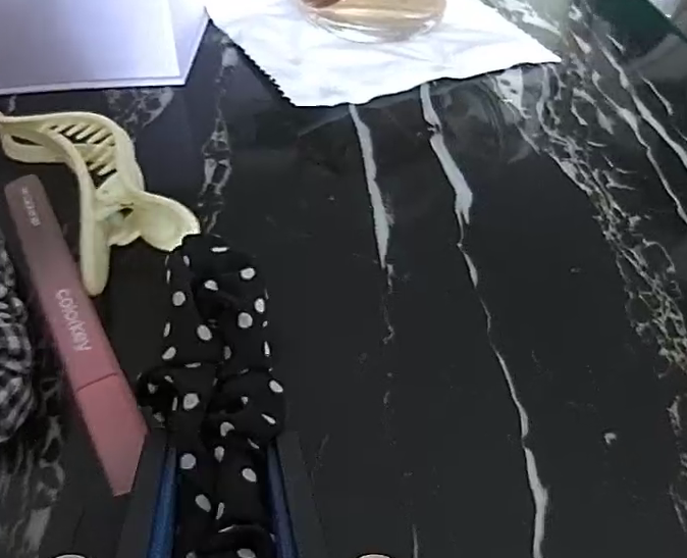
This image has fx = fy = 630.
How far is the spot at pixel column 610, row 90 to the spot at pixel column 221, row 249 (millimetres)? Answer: 210 millimeters
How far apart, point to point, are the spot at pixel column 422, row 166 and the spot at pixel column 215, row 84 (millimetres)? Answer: 96 millimeters
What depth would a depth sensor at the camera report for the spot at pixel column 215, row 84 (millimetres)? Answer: 251 millimeters
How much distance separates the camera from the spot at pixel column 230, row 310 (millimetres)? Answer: 131 millimeters
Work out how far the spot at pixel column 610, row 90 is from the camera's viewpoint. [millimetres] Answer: 262 millimeters
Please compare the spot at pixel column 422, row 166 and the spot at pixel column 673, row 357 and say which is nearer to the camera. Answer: the spot at pixel column 673, row 357
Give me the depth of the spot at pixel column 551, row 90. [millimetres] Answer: 257 millimeters
